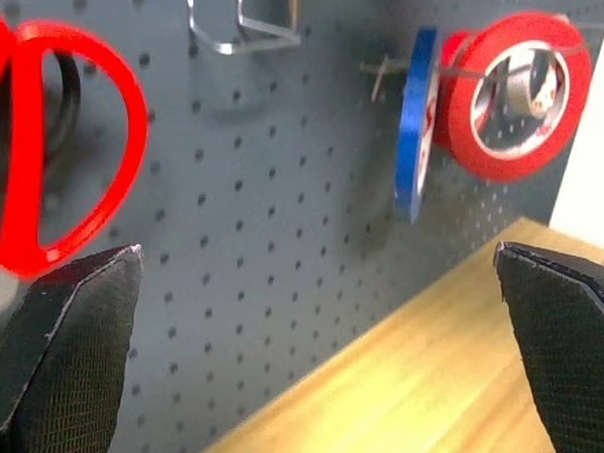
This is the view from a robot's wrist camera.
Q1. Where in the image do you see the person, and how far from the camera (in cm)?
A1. not visible

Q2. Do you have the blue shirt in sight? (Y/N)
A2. N

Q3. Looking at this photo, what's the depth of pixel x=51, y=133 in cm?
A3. about 17.4 cm

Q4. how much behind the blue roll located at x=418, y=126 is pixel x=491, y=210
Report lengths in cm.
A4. about 27.4 cm

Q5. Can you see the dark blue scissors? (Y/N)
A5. N

